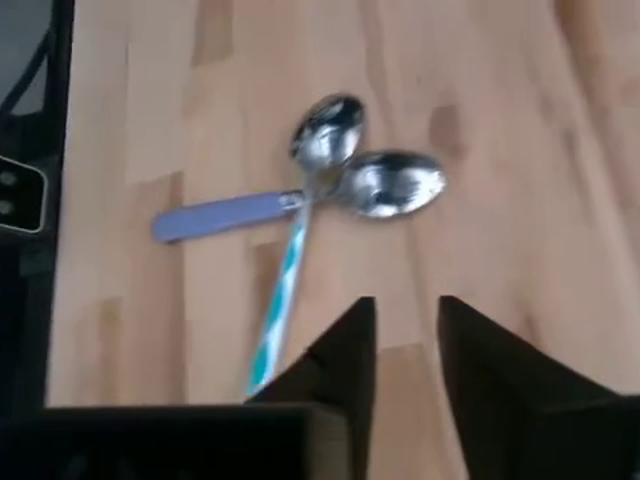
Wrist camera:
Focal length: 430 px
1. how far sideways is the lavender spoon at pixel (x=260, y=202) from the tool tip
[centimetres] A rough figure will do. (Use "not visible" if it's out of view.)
Probably 7 cm to the left.
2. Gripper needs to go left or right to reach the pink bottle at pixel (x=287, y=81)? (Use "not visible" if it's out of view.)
not visible
